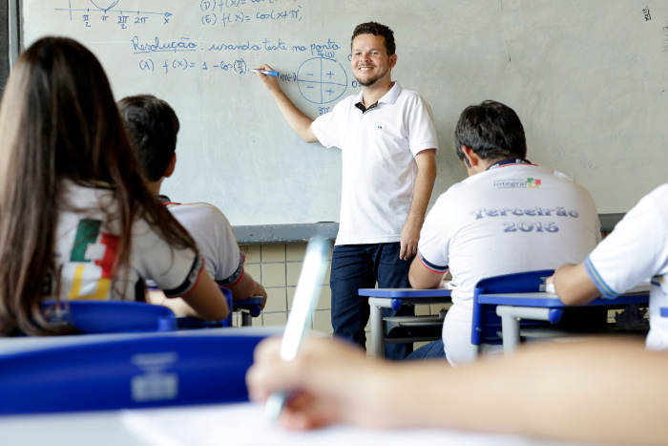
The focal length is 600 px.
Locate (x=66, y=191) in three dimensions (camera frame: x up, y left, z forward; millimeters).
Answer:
(64, 544, 1226)

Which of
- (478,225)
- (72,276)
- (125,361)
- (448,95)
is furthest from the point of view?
(448,95)

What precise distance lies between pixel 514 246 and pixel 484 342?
33 cm

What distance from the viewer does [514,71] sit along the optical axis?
12.5 ft

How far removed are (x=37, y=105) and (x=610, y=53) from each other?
3.66 metres

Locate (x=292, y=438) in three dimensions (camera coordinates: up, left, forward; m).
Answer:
(-0.12, 0.02, 0.34)

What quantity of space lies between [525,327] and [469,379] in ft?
5.42

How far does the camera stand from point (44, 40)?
1290mm

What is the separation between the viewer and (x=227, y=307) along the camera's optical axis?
1445mm

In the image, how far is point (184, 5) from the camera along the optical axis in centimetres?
344

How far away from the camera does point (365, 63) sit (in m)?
3.27

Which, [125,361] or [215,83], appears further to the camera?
[215,83]

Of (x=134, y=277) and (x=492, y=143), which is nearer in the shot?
(x=134, y=277)

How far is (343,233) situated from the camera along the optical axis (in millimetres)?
3252

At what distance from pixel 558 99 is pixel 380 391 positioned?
385cm

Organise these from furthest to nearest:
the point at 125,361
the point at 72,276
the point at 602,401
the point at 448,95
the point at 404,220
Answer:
the point at 448,95, the point at 404,220, the point at 72,276, the point at 125,361, the point at 602,401

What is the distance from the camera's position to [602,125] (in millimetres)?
3857

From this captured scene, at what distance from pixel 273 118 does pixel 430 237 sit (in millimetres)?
1660

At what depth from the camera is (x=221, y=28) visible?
3473 millimetres

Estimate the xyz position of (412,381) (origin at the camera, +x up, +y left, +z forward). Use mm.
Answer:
(-93, -46, 356)

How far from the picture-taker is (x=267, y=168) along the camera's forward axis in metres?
3.53

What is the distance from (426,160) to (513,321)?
150cm
